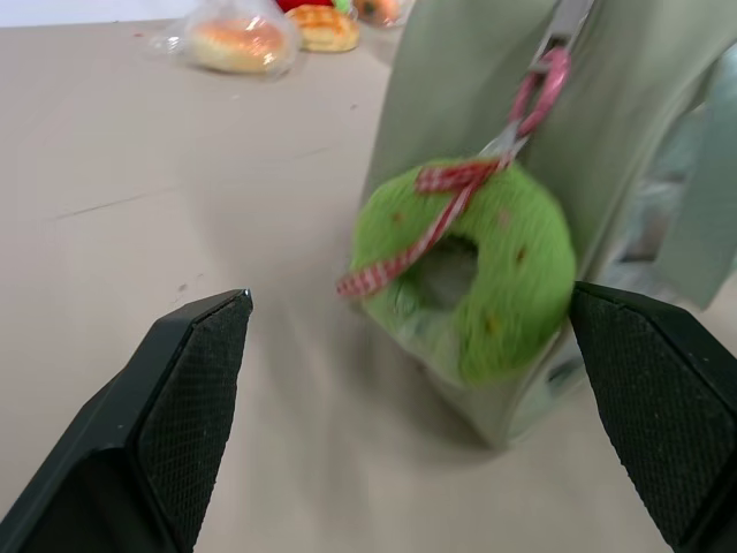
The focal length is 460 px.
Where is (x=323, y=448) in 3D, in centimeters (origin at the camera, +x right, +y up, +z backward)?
(-1.8, -6.4, -16.9)

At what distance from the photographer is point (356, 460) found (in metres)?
0.167

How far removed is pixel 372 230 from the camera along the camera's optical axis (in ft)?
0.421

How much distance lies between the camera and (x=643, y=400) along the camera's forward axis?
7.3 cm

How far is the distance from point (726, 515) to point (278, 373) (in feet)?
0.513

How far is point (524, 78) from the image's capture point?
117 mm

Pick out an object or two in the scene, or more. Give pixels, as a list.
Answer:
- green plush keychain (473, 265)

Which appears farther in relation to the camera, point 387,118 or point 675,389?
point 387,118

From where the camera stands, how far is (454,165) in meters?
0.113

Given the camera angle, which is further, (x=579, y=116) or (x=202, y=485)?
(x=579, y=116)

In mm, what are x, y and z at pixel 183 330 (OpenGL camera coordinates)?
(-31, -9, -74)

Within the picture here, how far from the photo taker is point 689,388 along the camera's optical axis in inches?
2.51

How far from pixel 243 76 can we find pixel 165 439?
42.7 centimetres

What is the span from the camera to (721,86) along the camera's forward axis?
0.114 metres

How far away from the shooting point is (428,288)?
0.422 feet

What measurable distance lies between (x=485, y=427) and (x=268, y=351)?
0.310 ft

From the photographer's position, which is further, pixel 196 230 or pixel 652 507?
pixel 196 230
